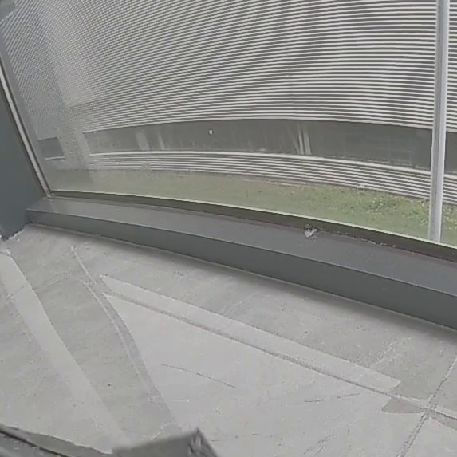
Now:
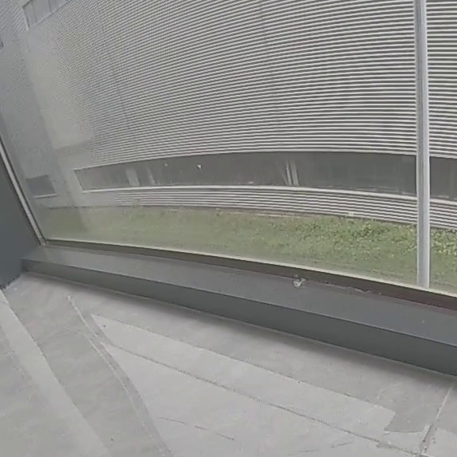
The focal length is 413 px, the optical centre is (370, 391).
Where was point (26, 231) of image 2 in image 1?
[32, 183]
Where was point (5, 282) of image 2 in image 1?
[8, 234]
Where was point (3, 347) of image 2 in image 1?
[3, 295]
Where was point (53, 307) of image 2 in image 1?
[56, 257]
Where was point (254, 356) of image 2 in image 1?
[260, 306]
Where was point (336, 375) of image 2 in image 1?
[344, 327]
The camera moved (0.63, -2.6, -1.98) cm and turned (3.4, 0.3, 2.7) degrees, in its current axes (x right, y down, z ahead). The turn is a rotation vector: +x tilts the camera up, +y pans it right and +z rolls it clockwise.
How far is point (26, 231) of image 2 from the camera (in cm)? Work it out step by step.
In image 1: (32, 183)
Lens distortion: too large to triangulate
Depth by eye ≈ 85.6 cm
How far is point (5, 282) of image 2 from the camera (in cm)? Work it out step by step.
In image 1: (8, 234)
Lens distortion: too large to triangulate
Depth by eye ≈ 85.3 cm
